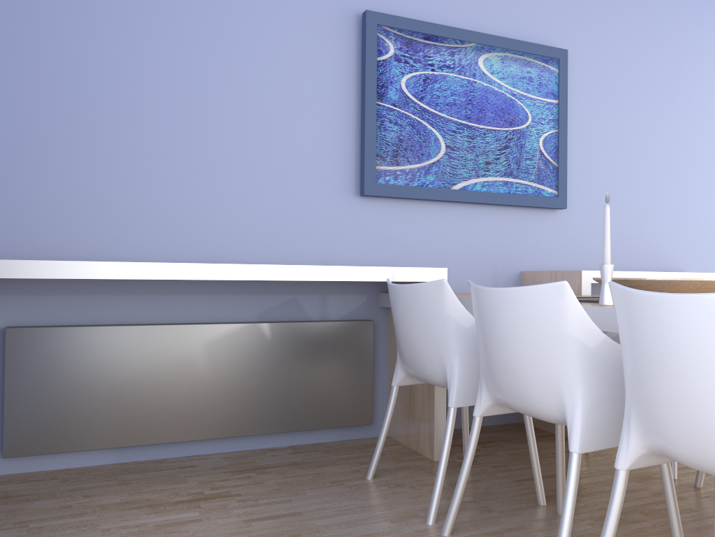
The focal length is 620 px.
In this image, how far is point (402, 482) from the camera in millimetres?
2403

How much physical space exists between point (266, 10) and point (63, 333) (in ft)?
5.56

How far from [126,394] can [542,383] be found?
1726 millimetres

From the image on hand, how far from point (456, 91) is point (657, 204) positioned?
5.24 ft

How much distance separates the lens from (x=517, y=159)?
3362 millimetres

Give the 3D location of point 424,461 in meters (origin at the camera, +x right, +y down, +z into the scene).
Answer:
(0.29, 0.84, 2.68)

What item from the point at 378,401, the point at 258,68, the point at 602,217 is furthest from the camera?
the point at 602,217

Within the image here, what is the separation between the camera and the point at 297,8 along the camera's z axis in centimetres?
295

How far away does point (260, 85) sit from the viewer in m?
2.87

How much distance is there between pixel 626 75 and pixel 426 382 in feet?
8.51

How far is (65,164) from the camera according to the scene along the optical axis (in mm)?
2546

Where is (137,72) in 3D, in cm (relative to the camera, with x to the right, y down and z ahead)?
(-94, -84, 266)

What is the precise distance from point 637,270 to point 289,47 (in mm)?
2458

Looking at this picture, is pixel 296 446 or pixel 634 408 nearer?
pixel 634 408

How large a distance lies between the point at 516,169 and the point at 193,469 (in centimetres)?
221

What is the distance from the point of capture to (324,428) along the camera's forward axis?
9.51ft

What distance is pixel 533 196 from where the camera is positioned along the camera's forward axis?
340 cm

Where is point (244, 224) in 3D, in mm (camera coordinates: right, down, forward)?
(-517, -200, 2837)

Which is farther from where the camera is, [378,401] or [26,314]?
[378,401]

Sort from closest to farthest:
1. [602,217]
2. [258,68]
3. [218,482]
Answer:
[218,482] → [258,68] → [602,217]

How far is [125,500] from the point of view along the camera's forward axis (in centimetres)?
219

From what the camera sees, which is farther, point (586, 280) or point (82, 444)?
point (586, 280)

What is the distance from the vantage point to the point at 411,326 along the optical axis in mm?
2209
